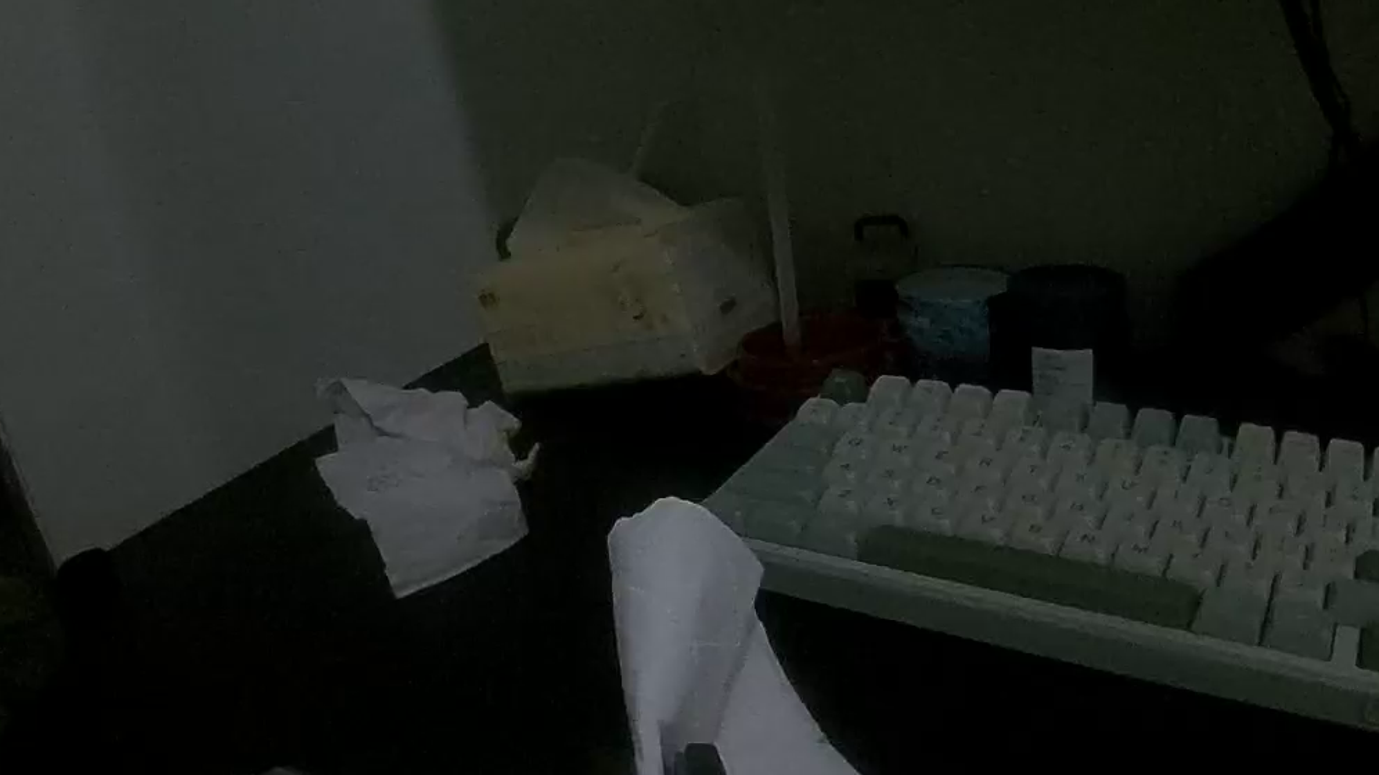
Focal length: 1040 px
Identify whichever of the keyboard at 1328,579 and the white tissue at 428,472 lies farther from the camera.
The white tissue.
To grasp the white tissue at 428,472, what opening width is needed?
8.5 cm.
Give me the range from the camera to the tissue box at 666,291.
52.3 cm.
